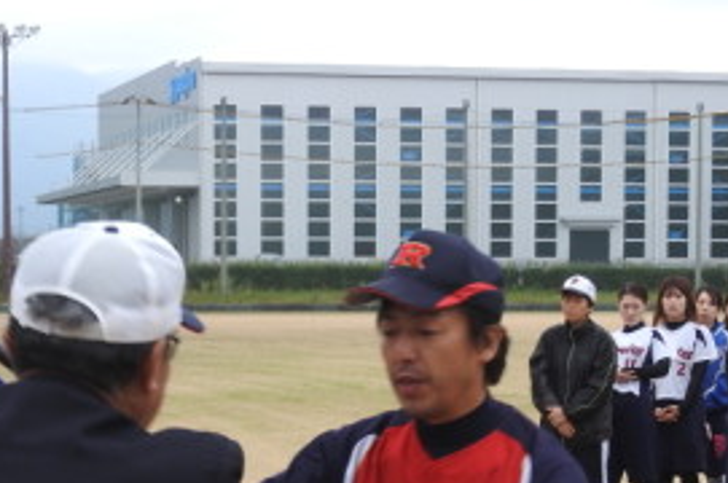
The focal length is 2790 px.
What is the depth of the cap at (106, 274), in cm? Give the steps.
Opposite edges: (10, 283), (185, 282)
True span ≈ 19.4 cm
Span in pixels = √((185 - 10)² + (283 - 282)²) = 175 px
Depth = focal length · true span / span in pixels = 2790 · 19.4 / 175 = 309.3 cm
